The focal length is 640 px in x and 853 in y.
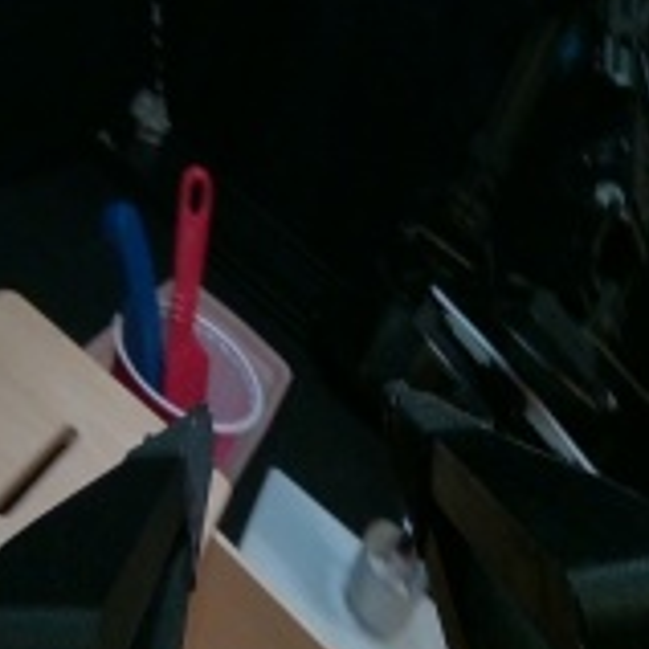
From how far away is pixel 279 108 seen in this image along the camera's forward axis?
0.981 metres

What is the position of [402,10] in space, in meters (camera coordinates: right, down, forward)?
(0.109, -0.335, 0.914)

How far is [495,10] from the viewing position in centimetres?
89.3

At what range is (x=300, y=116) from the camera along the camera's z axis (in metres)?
0.979

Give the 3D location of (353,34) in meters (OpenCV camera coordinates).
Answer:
(0.040, -0.317, 0.934)

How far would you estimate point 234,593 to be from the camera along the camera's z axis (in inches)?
14.46

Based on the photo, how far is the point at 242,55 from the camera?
98.9 centimetres

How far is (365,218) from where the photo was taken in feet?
3.281

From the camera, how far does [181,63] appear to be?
3.292ft

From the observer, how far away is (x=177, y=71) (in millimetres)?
1008

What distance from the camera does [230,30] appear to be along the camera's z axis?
0.983m
